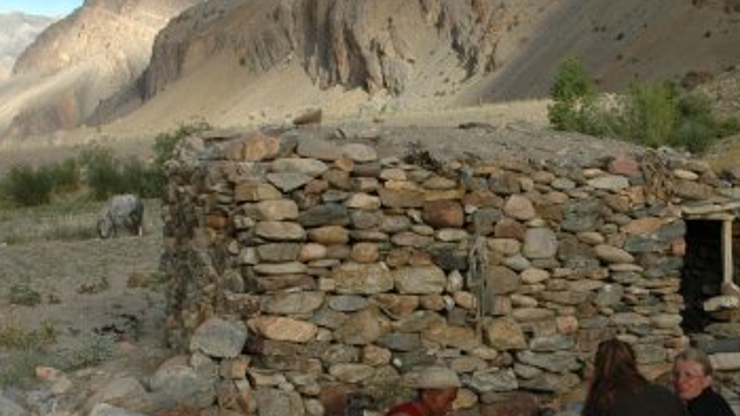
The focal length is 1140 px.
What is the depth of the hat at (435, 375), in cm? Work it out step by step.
Endpoints: (410, 378), (459, 378)
Real span: about 21.8 cm
Span in the image = 459 - 410 = 49 px
Distance from the camera = focal length * real span / span in the image = 1140 * 21.8 / 49 = 507.2 cm
